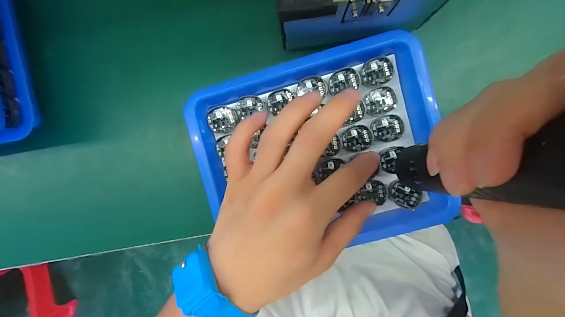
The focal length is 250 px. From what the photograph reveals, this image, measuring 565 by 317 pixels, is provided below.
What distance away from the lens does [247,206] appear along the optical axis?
17.3 centimetres

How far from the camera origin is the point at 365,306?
0.297 meters

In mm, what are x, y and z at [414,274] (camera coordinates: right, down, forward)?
(167, 147, 318)

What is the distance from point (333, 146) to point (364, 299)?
199 millimetres

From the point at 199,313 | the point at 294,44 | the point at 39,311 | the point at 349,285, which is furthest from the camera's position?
the point at 39,311

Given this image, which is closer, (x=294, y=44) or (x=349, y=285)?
(x=294, y=44)

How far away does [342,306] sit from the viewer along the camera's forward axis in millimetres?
289

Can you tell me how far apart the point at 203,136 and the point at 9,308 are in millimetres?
1706

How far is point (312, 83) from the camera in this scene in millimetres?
233

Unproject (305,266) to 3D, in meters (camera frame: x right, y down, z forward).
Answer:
(0.015, 0.072, 0.167)

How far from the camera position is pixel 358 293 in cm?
30.5

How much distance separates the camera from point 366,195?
236 mm

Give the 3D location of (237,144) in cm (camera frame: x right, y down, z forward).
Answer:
(-3.3, -1.0, 18.4)

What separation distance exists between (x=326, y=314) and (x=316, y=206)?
0.205 m

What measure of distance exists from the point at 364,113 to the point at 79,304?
1473mm

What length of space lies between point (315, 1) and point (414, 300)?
1.091ft

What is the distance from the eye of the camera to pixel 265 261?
0.531ft

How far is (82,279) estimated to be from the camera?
1.082 metres

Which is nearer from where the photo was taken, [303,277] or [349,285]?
[303,277]

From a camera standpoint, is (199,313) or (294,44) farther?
(294,44)

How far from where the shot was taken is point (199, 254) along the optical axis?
174 mm

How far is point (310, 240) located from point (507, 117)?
4.62 inches

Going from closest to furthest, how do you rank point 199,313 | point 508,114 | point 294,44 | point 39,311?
1. point 508,114
2. point 199,313
3. point 294,44
4. point 39,311
